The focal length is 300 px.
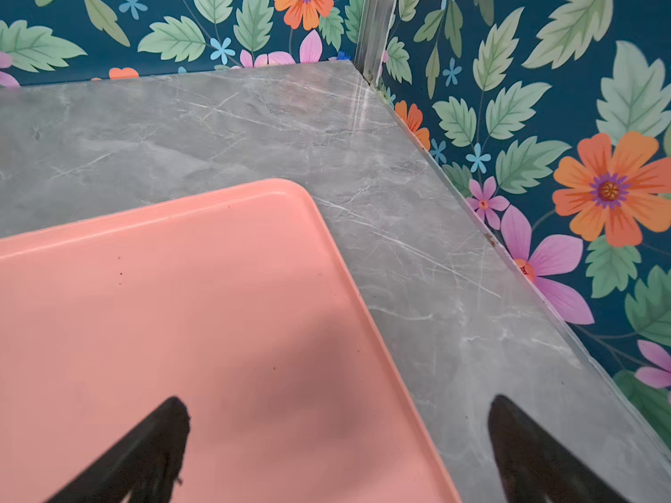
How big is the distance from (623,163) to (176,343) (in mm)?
352

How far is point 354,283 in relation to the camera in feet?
0.800

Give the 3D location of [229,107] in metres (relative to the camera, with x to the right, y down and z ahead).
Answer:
(-0.122, -0.158, 0.344)

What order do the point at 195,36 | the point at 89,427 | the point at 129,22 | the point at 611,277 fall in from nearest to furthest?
the point at 89,427, the point at 611,277, the point at 129,22, the point at 195,36

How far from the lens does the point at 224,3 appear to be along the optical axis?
1.161ft

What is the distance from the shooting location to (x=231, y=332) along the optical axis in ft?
0.682

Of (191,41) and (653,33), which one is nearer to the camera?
(653,33)

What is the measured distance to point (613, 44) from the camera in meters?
0.220

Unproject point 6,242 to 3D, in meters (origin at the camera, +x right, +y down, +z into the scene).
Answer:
(-0.232, -0.006, 0.213)

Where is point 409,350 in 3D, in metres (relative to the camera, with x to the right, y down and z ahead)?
(0.053, 0.066, 0.221)

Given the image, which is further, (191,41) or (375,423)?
(191,41)

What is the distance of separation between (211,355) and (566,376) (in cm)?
25.2

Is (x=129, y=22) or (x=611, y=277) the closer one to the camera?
(x=611, y=277)

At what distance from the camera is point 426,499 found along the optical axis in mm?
173

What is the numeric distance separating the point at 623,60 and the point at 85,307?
41.6 cm

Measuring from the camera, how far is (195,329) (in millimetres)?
206

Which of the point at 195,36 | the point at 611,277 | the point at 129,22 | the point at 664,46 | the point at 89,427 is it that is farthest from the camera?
the point at 195,36

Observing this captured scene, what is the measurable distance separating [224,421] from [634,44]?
1.194 feet

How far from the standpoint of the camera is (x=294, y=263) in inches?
9.56

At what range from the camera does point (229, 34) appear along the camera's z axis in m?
0.381

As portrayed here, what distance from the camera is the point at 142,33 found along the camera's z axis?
0.347 m

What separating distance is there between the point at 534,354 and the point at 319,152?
0.258 meters

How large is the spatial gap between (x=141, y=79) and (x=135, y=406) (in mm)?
344
